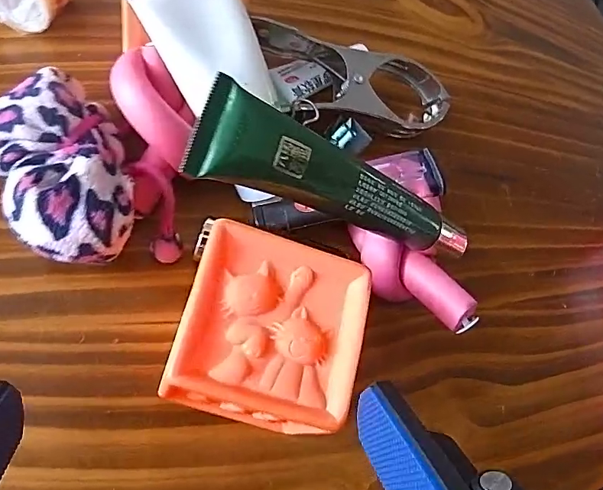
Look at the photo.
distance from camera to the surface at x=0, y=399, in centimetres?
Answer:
About 8.6cm.
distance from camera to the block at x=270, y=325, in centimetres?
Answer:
About 13.4cm.
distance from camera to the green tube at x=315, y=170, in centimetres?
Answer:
About 13.5cm.
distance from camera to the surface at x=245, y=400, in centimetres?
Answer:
About 12.3cm.
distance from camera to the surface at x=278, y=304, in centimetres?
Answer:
About 13.7cm.
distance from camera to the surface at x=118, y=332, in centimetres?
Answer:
About 16.5cm.
